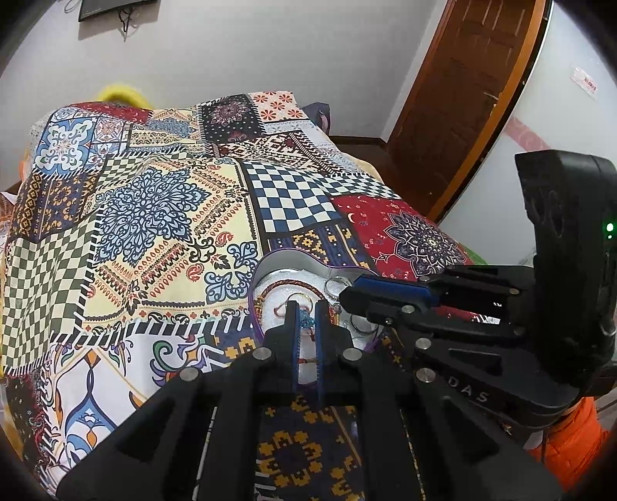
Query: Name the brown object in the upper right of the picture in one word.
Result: Door
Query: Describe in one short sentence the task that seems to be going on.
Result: A gripper is reaching into a small container of jewelry on a bed.
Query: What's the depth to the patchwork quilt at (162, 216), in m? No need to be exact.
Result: 0.19 m
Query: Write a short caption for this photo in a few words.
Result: Gripper over jewelry on a patterned bedspread
